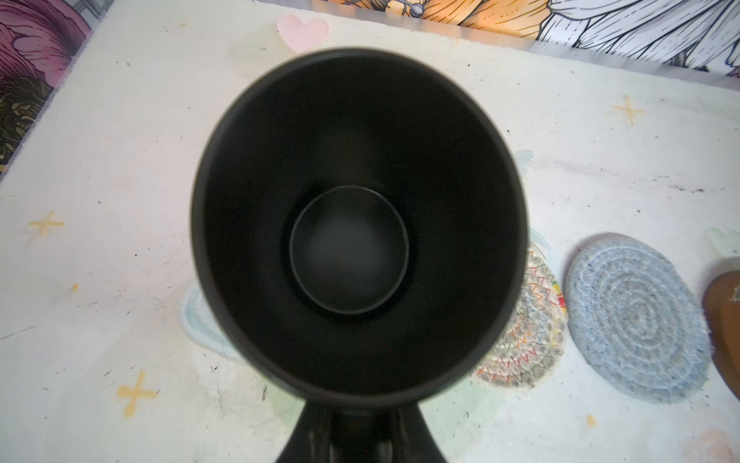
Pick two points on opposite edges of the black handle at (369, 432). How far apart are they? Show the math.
Real span: about 3.1 cm
Opposite edges: (293, 432), (429, 432)
Span in the image = 429 - 293 = 136 px
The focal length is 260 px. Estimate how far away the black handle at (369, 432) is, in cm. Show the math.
Depth = focal length * real span / span in the image = 260 * 3.1 / 136 = 5.9 cm
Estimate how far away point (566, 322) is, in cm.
18.5
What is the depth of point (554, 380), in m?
0.180
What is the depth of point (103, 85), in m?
0.230
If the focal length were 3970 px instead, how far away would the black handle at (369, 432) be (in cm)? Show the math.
Depth = focal length * real span / span in the image = 3970 * 3.1 / 136 = 90.5 cm
